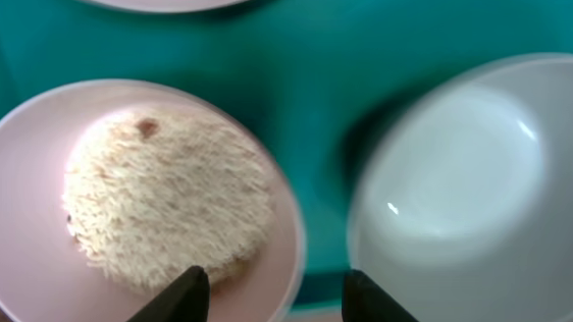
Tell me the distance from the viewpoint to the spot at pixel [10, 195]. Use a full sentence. The camera sees the spot at pixel [10, 195] at a depth of 121 mm.
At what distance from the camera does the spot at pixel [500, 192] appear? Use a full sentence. The photo places the spot at pixel [500, 192] at a depth of 171 mm.
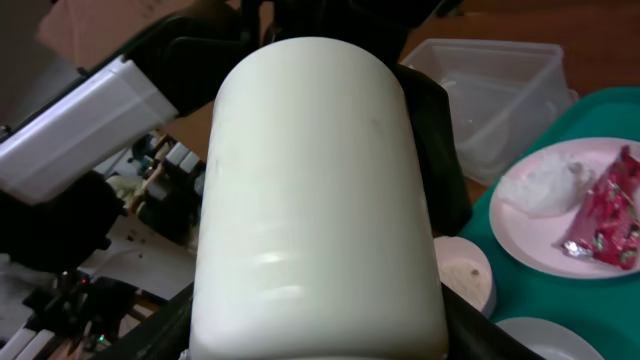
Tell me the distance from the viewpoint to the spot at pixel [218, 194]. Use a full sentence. The camera sees the spot at pixel [218, 194] at a depth of 79 mm.
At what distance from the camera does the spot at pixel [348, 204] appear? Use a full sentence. The photo places the spot at pixel [348, 204] at a depth of 70 mm.
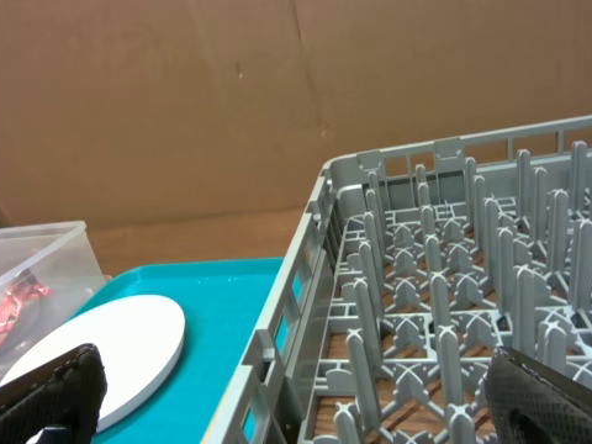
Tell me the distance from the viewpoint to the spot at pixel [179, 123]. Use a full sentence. The camera sees the spot at pixel [179, 123] at a depth of 650 mm.
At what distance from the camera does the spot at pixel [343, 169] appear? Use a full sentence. The photo places the spot at pixel [343, 169] at a depth of 513 mm.
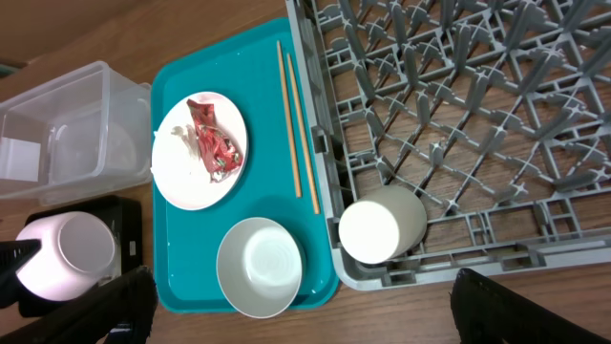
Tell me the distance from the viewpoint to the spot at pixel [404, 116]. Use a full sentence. The camera sees the spot at pixel [404, 116] at a depth of 384 mm.
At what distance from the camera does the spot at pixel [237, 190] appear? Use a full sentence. The photo places the spot at pixel [237, 190] at a depth of 463 mm.
